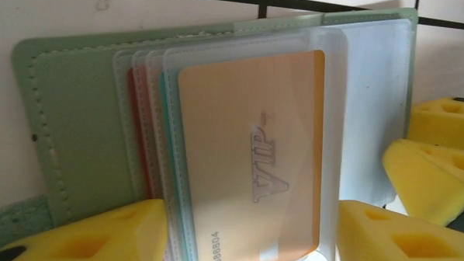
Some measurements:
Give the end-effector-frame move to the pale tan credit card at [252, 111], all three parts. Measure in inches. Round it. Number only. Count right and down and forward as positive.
(+0, -1, +1)
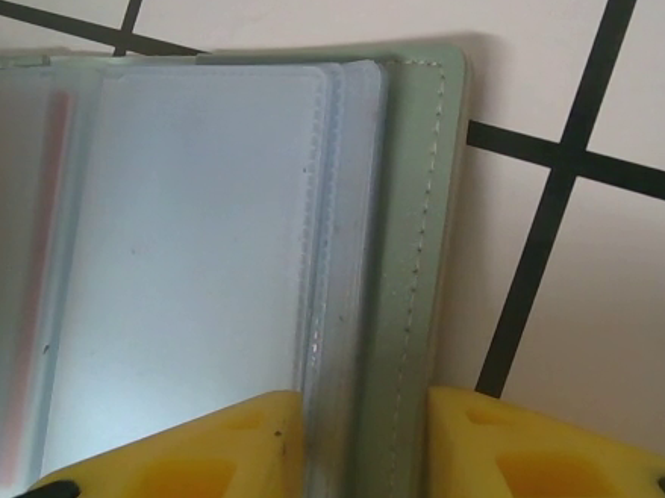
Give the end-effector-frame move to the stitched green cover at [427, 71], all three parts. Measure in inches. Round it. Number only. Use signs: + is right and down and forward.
(+0, -2, +1)
